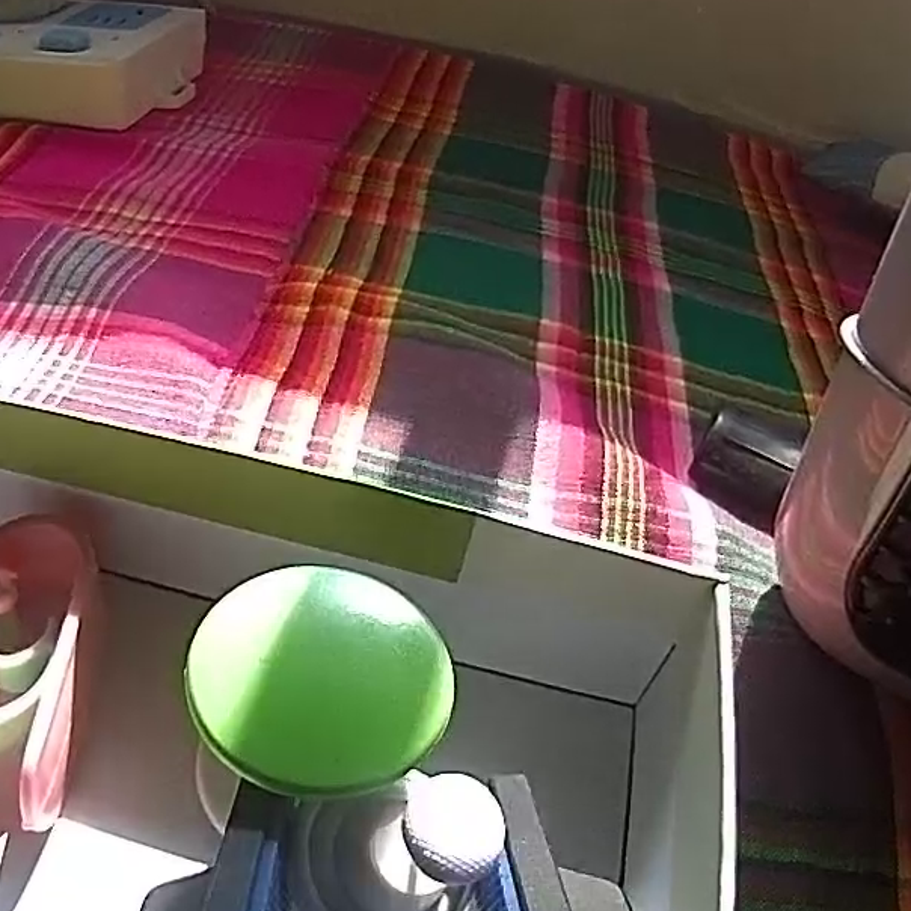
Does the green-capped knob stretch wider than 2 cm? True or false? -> true
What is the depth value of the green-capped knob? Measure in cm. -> 11.4
